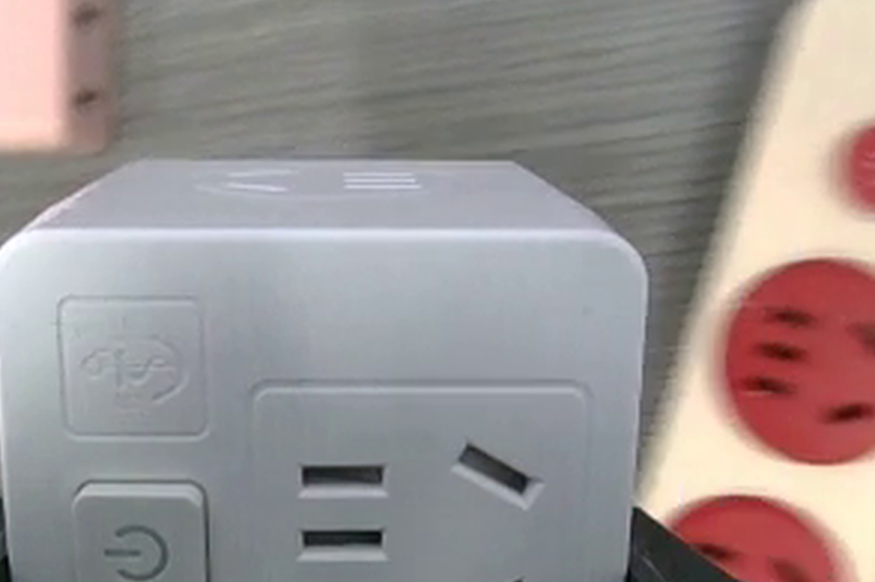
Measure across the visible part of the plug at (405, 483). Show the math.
True size: about 5.8 cm
Opposite edges: (4, 483), (631, 483)
Size in the image = 631 - 4 = 627 px
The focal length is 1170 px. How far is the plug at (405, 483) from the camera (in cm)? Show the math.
Depth = focal length * true size / size in the image = 1170 * 5.8 / 627 = 10.8 cm
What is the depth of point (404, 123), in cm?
25.2
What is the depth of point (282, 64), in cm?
25.9
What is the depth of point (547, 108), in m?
0.243
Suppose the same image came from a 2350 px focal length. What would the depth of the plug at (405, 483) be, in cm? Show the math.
Depth = focal length * true size / size in the image = 2350 * 5.8 / 627 = 21.7 cm
